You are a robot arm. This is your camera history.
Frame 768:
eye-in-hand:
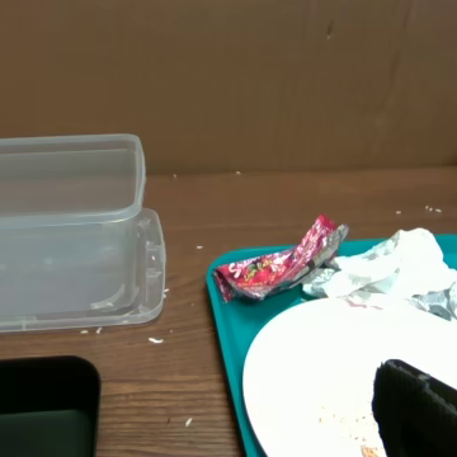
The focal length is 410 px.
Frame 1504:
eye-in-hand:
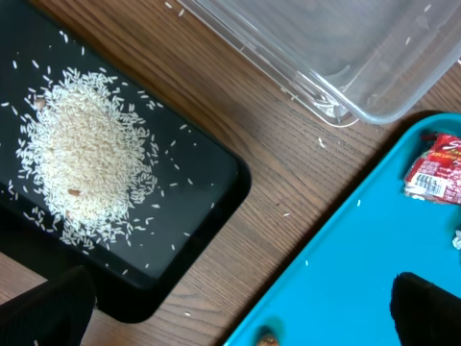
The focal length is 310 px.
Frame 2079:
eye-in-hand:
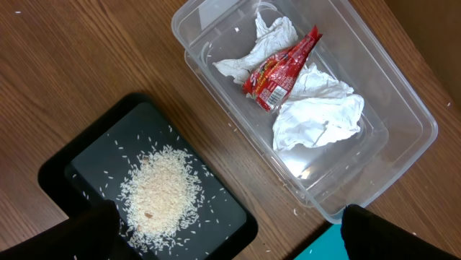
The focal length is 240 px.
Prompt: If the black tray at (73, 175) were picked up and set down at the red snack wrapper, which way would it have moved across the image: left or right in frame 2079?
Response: right

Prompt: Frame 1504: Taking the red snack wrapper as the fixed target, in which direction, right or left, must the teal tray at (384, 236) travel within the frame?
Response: right

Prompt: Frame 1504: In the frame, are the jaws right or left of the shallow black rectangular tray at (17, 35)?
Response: right

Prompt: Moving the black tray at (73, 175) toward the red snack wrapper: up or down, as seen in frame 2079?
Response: up

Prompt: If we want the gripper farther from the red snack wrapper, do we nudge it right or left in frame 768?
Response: left

